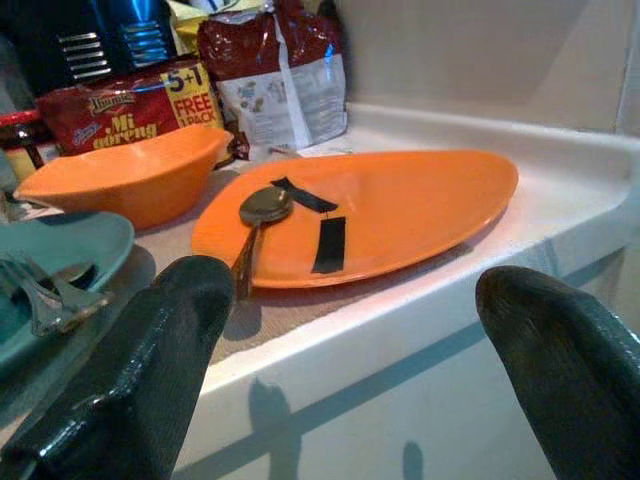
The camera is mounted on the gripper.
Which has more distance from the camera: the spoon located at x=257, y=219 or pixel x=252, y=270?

the spoon located at x=257, y=219

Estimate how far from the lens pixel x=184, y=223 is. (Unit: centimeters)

approx. 35.1 cm

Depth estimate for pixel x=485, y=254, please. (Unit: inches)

approx. 8.9 in

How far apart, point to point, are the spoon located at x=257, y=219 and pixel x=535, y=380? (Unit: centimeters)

approx. 24.5 cm

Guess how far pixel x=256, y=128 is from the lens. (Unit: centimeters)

approx. 49.2 cm

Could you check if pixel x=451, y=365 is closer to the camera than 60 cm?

yes

